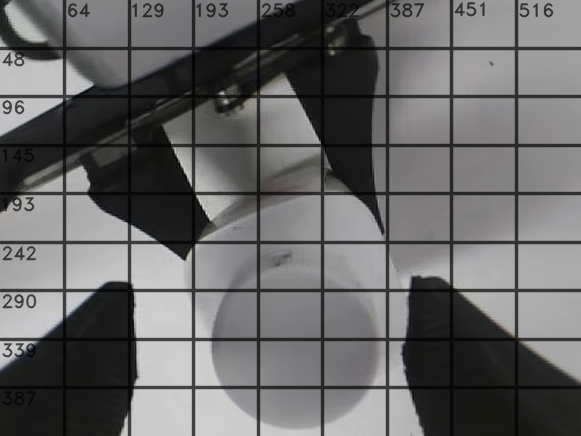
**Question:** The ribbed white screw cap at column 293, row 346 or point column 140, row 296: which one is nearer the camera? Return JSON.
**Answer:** {"value": "ribbed white screw cap at column 293, row 346"}

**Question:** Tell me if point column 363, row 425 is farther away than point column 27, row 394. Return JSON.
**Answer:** {"value": true}

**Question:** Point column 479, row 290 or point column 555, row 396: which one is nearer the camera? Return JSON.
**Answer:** {"value": "point column 555, row 396"}

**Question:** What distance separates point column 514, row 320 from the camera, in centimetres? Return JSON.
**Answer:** {"value_cm": 24.4}

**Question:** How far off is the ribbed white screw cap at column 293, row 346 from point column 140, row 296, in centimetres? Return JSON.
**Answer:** {"value_cm": 15.3}

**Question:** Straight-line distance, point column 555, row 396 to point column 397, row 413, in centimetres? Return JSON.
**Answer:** {"value_cm": 18.9}

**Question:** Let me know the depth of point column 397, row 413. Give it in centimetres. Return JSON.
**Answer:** {"value_cm": 25.6}

